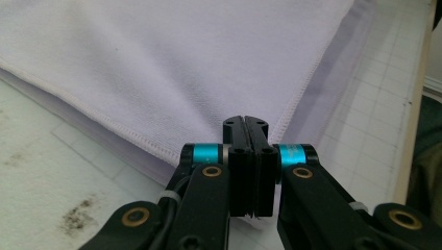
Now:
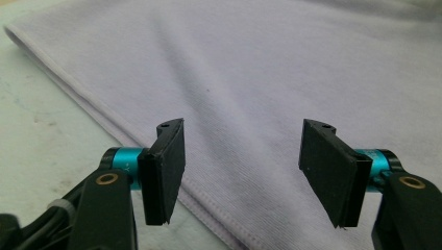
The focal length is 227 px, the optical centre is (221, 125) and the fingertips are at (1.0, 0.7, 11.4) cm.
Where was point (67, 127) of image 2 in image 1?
[14, 113]
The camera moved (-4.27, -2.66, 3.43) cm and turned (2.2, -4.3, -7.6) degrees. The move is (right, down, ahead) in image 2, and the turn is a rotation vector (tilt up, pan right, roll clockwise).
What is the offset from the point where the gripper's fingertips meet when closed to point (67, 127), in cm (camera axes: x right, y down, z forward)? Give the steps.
Match in image 1: (14, 113)
Lens distortion: small
With the camera's turn undone = (14, 113) rotated by (-2.2, 4.3, 7.6) degrees = (46, 98)
Disparity in y = 98 - 127 = -29 px
Pixels from centre = 98 - 125 = -27 px
Depth = (focal length · move down - pixels from centre · move ahead) / disparity = (227 · (-2.66) - (-27) · 3.43) / (-29) = (-603.82 - (-92.61)) / (-29) = -511.21 / (-29) = 17.6 cm
Right of the camera ≈ -12.1 cm
Down from the camera ≈ 0.2 cm
Offset = (right, down, depth) - fingertips = (-12.1, 0.2, 17.6) - (1.0, 0.7, 11.4) = (-13.1, -0.5, 6.2) cm
Between the fingers? no
